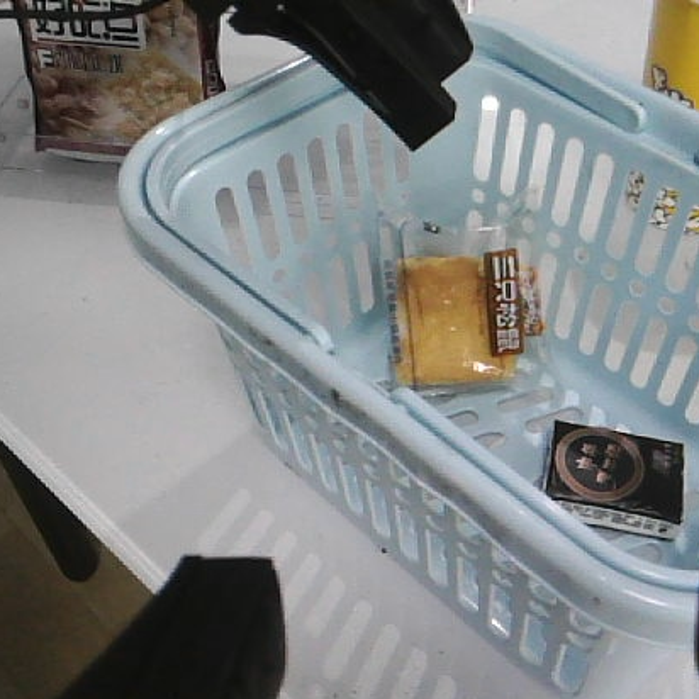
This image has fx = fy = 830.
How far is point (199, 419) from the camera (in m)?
0.493
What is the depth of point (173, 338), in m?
0.532
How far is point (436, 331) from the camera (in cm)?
47.1
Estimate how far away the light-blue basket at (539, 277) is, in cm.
40.5
